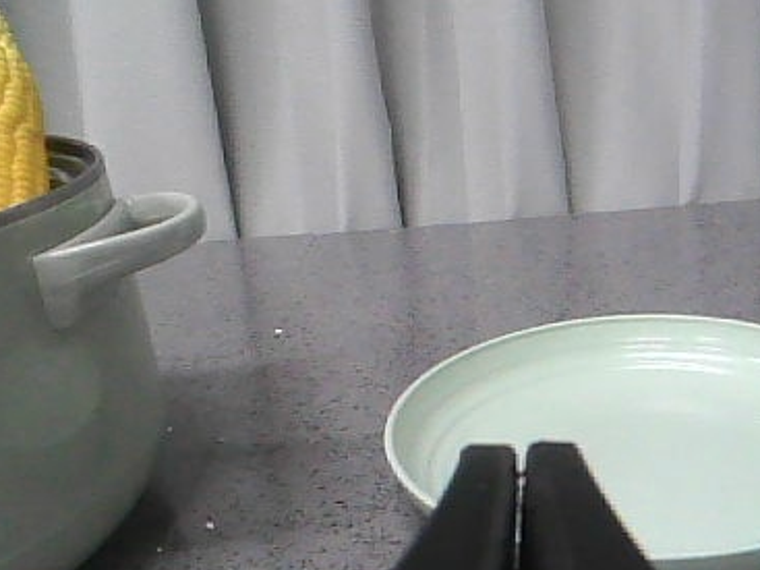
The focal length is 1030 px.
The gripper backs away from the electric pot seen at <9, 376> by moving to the right.
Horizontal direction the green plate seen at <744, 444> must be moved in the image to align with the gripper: left.
